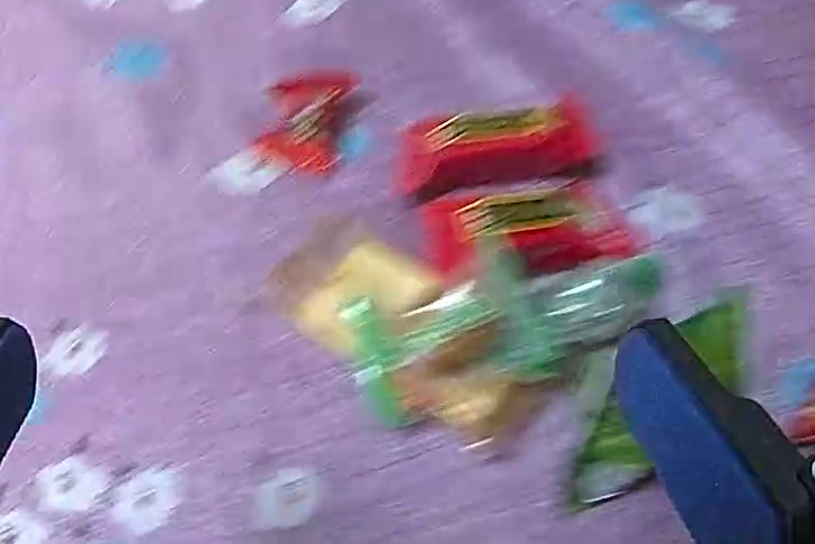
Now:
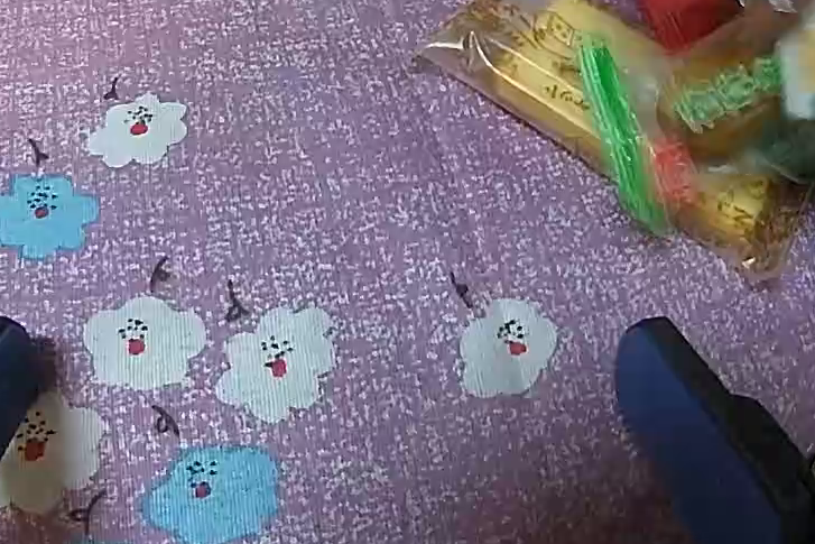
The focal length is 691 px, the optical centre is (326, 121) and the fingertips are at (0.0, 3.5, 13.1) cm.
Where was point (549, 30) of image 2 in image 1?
[346, 275]
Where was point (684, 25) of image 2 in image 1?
[453, 260]
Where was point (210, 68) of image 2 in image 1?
[122, 307]
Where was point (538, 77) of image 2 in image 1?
[333, 312]
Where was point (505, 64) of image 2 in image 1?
[311, 303]
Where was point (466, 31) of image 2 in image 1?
[279, 284]
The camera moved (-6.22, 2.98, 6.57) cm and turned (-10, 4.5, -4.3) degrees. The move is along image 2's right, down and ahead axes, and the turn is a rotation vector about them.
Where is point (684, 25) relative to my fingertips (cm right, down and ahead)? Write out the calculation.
In image 1: (453, 260)
Lens distortion: too large to triangulate
Depth ≈ 14.2 cm
Right of the camera ≈ 8.2 cm
Down from the camera ≈ -2.2 cm
Offset = (right, down, depth) − fingertips = (8.2, -2.2, 14.2) − (0.0, 3.5, 13.1) = (8.2, -5.7, 1.1) cm
Between the fingers? no
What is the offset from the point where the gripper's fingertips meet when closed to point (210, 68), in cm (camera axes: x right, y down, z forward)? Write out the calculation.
In image 1: (122, 307)
Lens distortion: too large to triangulate
Depth ≈ 15.0 cm
Right of the camera = (x − centre x) × depth / focal length = (210 − 326) × 15.0 / 691 = -2.5 cm
Down from the camera = (y − centre y) × depth / focal length = (68 − 121) × 15.0 / 691 = -1.2 cm
Offset = (right, down, depth) − fingertips = (-2.5, -1.2, 15.0) − (0.0, 3.5, 13.1) = (-2.5, -4.7, 1.9) cm
Between the fingers? no
